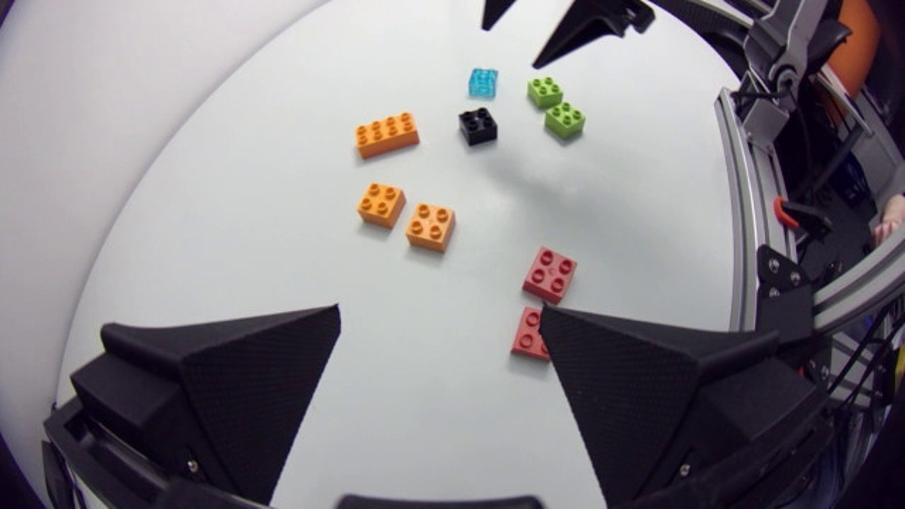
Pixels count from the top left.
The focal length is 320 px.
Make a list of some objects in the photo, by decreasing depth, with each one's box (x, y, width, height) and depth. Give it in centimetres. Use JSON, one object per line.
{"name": "translucent blue toy brick", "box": [468, 68, 30, 31], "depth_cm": 34.3}
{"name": "green toy brick", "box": [527, 76, 36, 33], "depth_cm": 32.0}
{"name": "orange toy brick", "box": [355, 113, 65, 45], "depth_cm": 31.1}
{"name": "black toy brick", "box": [460, 107, 38, 39], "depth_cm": 30.4}
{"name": "green toy brick", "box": [544, 102, 41, 37], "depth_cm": 29.3}
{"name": "orange toy brick", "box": [358, 182, 48, 47], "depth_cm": 27.0}
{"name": "orange toy brick", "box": [406, 204, 49, 48], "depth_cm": 25.3}
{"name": "red toy brick", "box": [522, 247, 55, 57], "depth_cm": 22.3}
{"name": "orange toy brick", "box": [510, 307, 40, 54], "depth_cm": 20.2}

